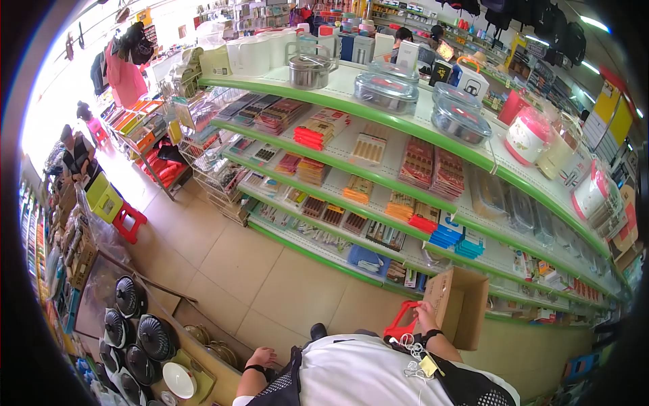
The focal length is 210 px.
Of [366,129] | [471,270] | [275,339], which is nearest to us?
[366,129]

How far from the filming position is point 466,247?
841mm

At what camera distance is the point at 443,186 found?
25.04 inches

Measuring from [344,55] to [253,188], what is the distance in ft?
3.29

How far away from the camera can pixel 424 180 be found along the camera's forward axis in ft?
2.21

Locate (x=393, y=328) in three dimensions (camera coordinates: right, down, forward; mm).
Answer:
(422, 970, 1252)

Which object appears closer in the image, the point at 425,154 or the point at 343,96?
the point at 343,96

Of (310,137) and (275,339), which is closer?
(310,137)

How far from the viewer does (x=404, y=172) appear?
680 mm

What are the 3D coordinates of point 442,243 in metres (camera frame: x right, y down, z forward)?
(0.513, 0.228, 0.889)

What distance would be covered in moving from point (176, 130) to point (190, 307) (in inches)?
48.74

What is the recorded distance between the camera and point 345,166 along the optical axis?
0.75 metres

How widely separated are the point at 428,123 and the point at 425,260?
35.16 inches

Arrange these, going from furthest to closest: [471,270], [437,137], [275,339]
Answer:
[275,339] → [471,270] → [437,137]

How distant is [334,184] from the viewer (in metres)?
0.98

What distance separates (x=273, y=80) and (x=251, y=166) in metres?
0.55

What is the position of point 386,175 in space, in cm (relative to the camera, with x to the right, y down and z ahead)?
(18.1, -7.5, 73.1)

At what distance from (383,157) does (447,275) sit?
714 mm

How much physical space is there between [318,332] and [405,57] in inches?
68.77

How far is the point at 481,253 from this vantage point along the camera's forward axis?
2.749 ft

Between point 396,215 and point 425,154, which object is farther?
point 396,215

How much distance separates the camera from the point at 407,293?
4.671 ft

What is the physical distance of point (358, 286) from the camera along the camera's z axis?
1.47 m
